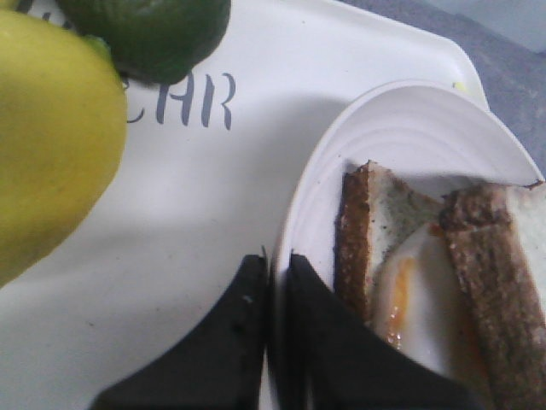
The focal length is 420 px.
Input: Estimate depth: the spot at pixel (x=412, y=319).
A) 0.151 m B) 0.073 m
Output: A)
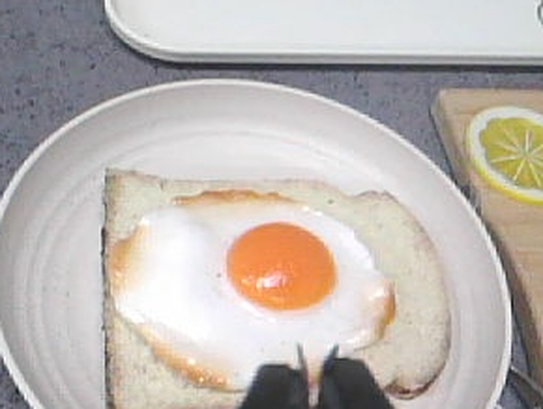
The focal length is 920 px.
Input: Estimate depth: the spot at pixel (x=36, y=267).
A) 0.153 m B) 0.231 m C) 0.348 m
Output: C)
